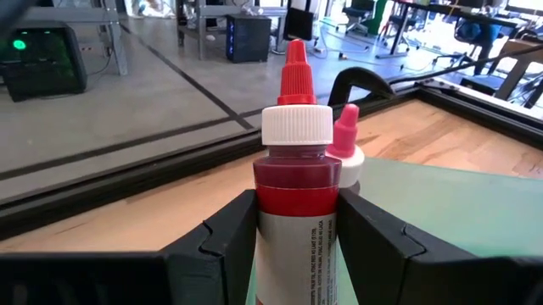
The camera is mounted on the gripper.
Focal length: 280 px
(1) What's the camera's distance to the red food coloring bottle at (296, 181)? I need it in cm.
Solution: 9.0 centimeters
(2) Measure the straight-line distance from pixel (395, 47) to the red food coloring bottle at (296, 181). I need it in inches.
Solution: 177.5 inches
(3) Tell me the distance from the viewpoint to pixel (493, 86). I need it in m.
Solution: 1.840 meters
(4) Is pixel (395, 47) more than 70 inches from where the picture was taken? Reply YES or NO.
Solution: YES
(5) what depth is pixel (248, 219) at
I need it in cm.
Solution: 8.2 centimeters
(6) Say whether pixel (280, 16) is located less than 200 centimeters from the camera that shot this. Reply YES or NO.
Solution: NO
